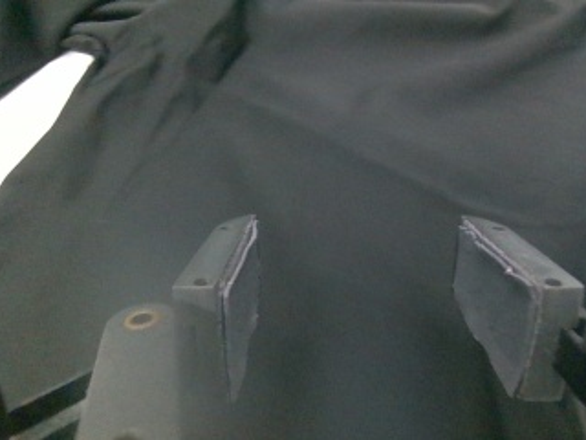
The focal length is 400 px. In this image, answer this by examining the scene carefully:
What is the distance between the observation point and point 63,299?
0.456ft

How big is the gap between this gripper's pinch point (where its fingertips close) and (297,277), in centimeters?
2.9

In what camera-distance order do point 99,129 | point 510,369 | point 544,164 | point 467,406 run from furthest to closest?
1. point 99,129
2. point 544,164
3. point 467,406
4. point 510,369

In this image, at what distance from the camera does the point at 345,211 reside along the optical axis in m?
0.143

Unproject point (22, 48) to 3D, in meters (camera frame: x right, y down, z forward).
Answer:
(-0.135, -0.086, 0.209)

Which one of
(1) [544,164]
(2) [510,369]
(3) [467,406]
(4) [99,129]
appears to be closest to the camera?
(2) [510,369]

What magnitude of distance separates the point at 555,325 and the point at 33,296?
0.153 metres

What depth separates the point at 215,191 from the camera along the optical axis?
6.09 inches

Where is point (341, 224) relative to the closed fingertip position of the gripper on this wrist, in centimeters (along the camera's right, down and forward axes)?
(0.0, -0.5, 2.9)

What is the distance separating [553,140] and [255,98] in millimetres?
124

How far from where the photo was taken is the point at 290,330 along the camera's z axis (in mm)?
124

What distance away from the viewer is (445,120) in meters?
0.159

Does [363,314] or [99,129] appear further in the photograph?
[99,129]

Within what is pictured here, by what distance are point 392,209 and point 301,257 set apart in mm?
37

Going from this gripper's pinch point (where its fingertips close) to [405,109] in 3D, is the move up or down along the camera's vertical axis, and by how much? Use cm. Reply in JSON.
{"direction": "up", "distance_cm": 5.3}

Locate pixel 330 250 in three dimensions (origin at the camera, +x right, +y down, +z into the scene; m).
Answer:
(0.013, 0.010, 0.136)

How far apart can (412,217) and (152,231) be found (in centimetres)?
9.4

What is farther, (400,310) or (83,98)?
(83,98)

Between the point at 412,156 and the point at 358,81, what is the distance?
0.158 feet

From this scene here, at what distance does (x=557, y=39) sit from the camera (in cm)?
17.6

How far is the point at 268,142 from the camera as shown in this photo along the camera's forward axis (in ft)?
0.538

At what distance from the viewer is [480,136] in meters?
0.153

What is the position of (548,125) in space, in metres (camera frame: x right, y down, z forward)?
(0.102, -0.038, 0.151)

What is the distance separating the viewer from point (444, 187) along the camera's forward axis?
0.143 meters

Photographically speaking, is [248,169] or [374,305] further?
[248,169]

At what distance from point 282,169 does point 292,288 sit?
4.9cm

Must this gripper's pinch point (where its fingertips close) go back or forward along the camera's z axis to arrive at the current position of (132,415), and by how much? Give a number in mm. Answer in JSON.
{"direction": "back", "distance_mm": 64}
